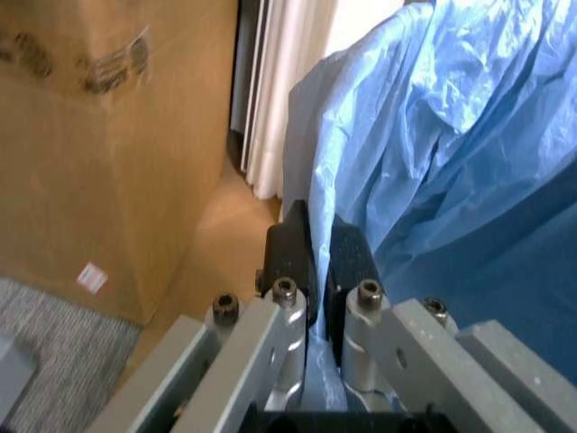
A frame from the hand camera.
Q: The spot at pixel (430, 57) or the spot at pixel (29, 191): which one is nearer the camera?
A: the spot at pixel (430, 57)
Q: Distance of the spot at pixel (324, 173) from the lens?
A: 10.2 cm
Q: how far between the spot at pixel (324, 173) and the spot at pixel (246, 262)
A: 47.8 cm
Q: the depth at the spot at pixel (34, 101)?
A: 26.5 cm
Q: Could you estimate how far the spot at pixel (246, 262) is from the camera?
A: 56.6 cm
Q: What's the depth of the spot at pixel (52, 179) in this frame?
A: 31.4 cm
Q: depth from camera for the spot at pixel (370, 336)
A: 8.6 cm
